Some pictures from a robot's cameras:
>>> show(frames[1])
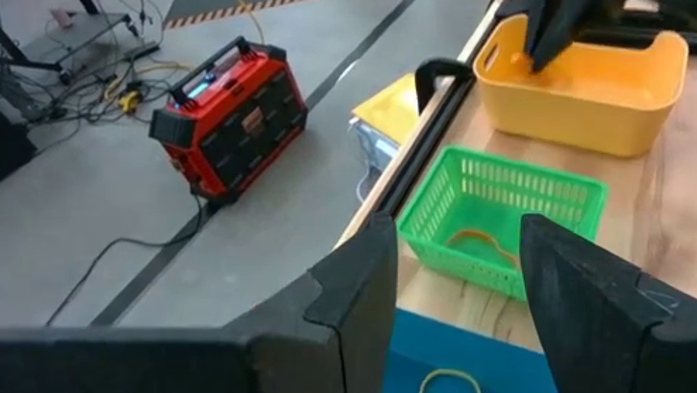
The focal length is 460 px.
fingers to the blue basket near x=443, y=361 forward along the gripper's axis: 16.8 centimeters
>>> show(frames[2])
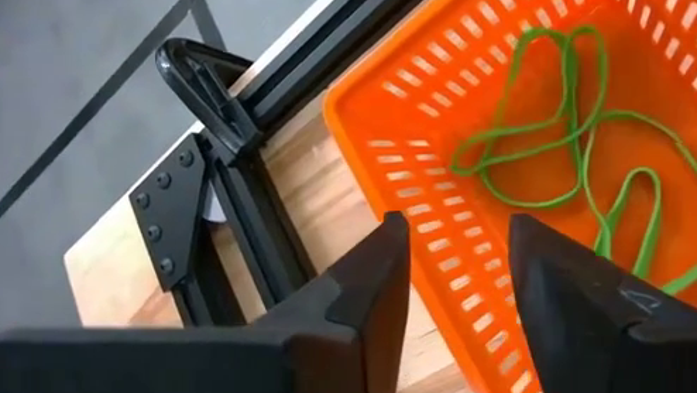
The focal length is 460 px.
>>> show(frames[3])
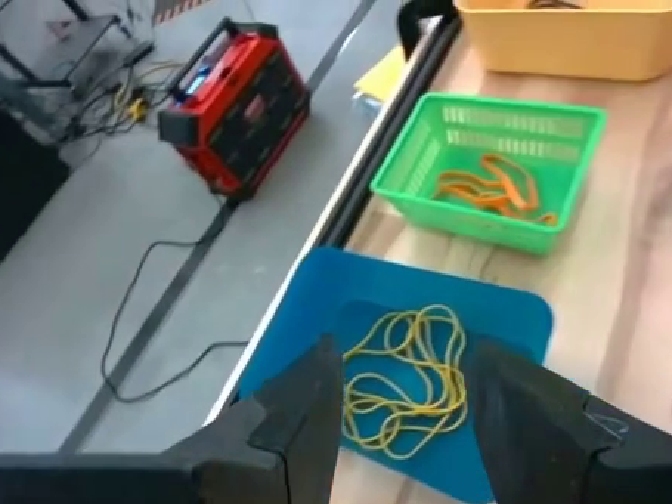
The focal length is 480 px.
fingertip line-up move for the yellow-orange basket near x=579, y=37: Right 17.0 centimeters, up 10.3 centimeters
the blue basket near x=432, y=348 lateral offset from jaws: Right 4.2 centimeters
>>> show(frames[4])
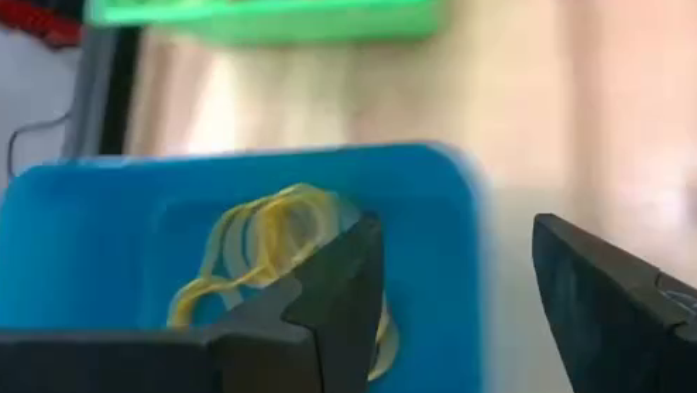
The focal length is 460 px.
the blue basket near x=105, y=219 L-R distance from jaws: Left 15.3 centimeters
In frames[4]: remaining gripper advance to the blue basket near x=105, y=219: 8.6 centimeters
